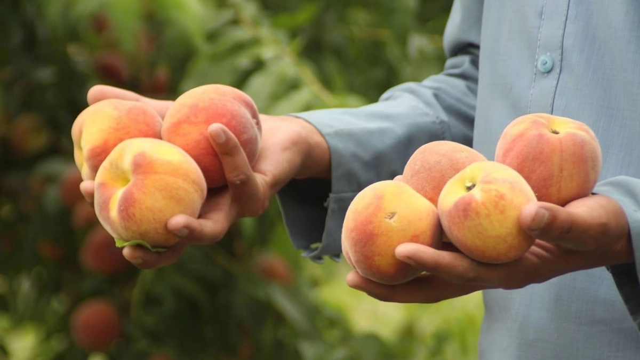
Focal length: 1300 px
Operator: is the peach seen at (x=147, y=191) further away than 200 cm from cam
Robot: No
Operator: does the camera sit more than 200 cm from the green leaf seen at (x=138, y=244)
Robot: No
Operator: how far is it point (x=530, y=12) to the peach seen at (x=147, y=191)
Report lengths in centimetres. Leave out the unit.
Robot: 29.7
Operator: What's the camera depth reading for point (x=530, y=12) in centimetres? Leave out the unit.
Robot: 91.6
